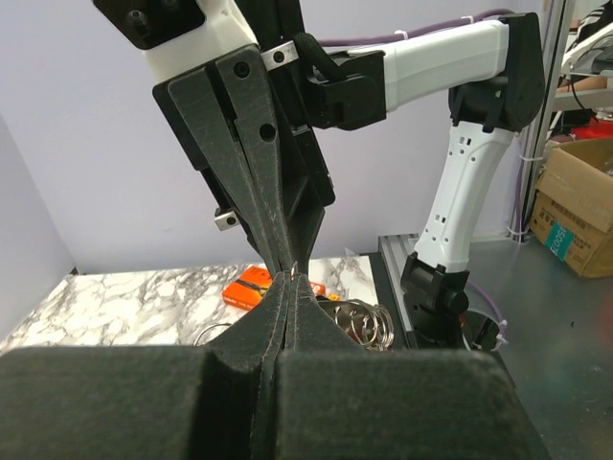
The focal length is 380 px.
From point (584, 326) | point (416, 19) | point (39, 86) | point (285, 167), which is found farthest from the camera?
point (39, 86)

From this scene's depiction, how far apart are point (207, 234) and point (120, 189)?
210 mm

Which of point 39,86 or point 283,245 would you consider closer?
point 283,245

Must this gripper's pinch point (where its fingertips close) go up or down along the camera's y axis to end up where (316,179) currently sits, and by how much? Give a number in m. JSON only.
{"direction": "up", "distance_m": 0.052}

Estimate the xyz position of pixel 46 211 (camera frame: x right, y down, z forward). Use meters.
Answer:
(-0.593, -0.053, 0.838)

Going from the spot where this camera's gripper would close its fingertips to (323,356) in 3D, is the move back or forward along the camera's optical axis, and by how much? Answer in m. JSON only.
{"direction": "back", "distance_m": 0.116}

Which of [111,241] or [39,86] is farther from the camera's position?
[111,241]

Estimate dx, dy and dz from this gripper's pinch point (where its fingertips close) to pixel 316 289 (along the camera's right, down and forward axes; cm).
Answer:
(2.0, 8.5, 55.5)

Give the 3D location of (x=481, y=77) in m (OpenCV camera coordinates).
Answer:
(0.184, -0.168, 0.397)

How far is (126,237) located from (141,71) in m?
0.381

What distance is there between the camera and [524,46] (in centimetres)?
38.7

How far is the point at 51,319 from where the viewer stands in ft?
2.423

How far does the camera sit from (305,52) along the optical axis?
0.907 feet

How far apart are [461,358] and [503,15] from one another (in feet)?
1.530

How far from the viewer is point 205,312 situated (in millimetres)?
713

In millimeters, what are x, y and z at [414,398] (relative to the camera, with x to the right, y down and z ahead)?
(9, 14, 31)

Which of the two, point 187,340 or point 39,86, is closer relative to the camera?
point 187,340

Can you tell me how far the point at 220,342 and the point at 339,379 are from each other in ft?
0.180

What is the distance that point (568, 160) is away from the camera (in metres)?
0.667

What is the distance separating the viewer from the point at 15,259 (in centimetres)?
74.8

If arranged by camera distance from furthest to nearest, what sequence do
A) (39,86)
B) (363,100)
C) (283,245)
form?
(39,86), (363,100), (283,245)

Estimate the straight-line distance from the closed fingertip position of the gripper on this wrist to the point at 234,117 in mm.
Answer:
94

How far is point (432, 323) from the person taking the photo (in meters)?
0.565

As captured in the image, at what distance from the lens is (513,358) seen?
0.554 metres

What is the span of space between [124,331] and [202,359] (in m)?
0.749

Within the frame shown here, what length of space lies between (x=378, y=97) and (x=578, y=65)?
515mm

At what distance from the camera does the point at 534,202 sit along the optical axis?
776 millimetres
